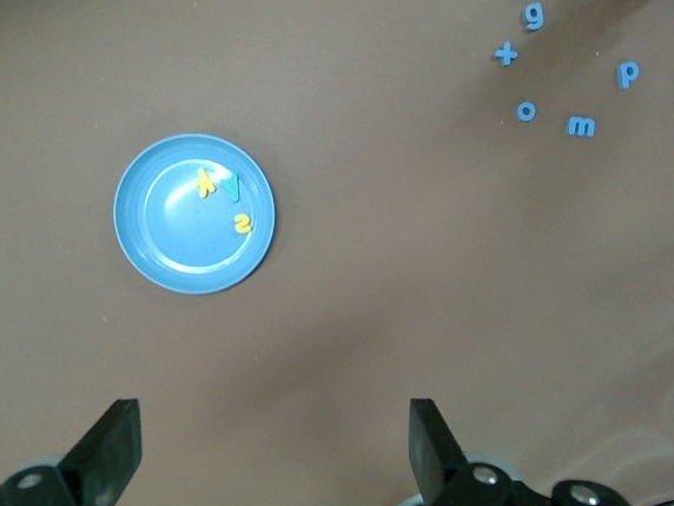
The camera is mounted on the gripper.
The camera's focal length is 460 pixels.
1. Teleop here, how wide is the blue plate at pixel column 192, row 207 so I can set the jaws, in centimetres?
Roughly 19.7 cm
